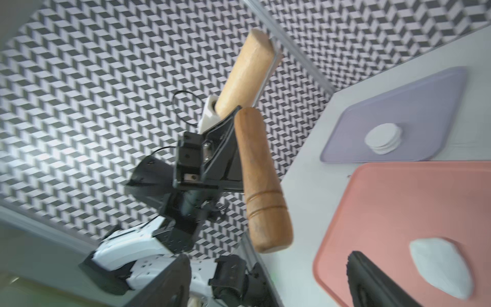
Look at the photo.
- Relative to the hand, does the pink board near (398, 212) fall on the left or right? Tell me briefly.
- Right.
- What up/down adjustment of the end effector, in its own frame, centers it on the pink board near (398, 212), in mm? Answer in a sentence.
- For the arm to point straight at the pink board near (398, 212), its up/down shift in the gripper frame is 125 mm down.
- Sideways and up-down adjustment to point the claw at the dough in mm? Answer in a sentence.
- Go 232 mm to the right and 122 mm down.
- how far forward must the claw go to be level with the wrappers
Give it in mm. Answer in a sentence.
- That'd be 295 mm.
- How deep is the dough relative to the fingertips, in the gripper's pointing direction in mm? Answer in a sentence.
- The dough is 78 mm ahead.
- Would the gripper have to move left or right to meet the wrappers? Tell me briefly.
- The wrappers? right.
